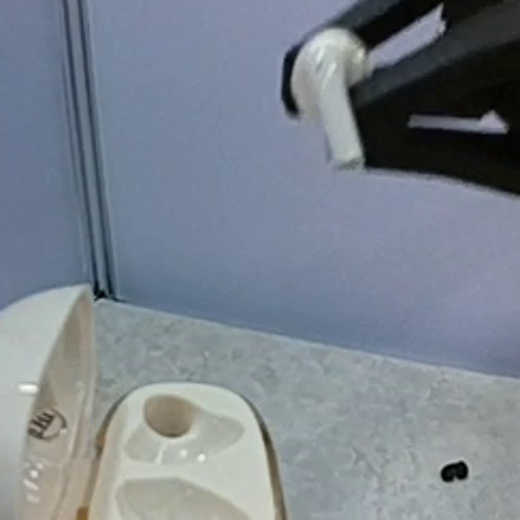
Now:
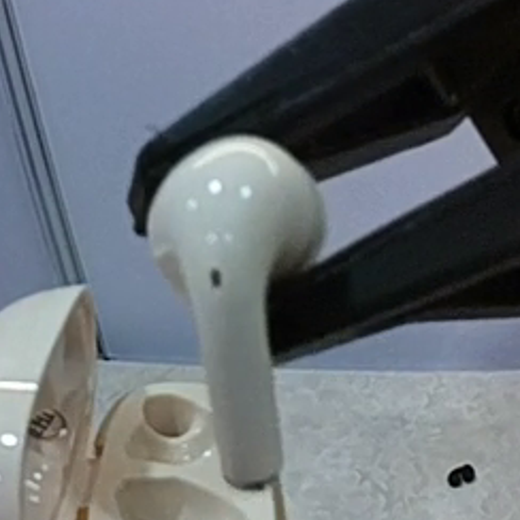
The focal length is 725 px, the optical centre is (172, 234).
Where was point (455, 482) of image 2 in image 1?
[447, 477]
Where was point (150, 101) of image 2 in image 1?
[204, 53]
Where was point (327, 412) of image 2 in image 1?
[330, 388]
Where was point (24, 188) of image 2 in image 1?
[63, 119]
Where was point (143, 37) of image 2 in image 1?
out of view
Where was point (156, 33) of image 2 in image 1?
out of view
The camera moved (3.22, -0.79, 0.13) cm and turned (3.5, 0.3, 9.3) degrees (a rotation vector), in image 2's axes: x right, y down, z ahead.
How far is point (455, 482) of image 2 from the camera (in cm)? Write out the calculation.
In image 1: (447, 477)
Lens distortion: too large to triangulate
Depth by eye ~ 62.2 cm
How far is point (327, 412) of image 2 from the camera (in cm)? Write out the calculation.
In image 1: (330, 388)
Lens distortion: too large to triangulate
Depth by eye ~ 79.0 cm
